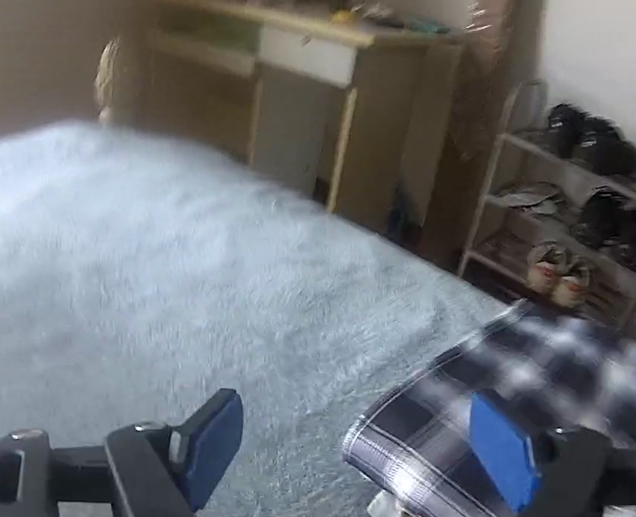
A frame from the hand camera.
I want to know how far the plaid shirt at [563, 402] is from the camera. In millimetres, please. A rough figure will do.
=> Approximately 333 millimeters
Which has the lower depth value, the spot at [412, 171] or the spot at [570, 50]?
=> The spot at [570, 50]
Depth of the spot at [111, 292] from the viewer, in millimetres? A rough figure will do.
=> Approximately 493 millimeters
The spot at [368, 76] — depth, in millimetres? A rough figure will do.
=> Approximately 1163 millimeters
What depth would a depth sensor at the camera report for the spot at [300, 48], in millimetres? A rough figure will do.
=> Approximately 1162 millimeters
